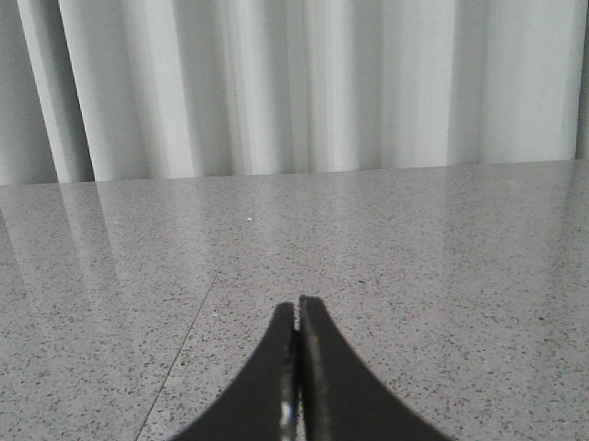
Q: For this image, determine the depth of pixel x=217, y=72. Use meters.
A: 0.700 meters
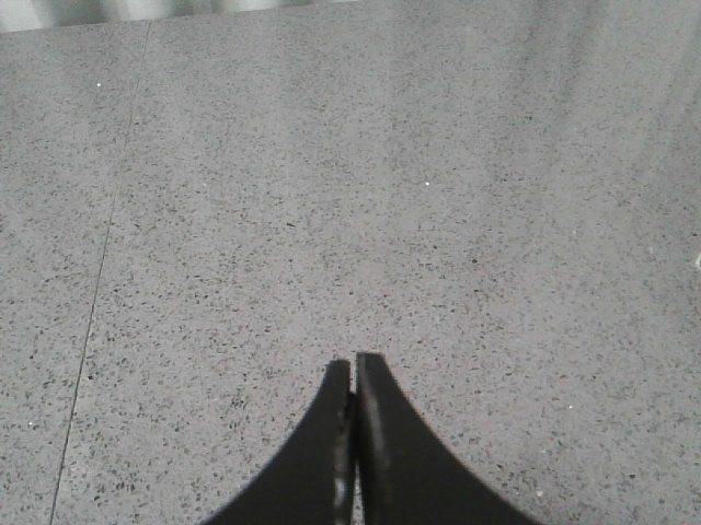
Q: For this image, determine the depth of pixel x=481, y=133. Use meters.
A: 0.447 meters
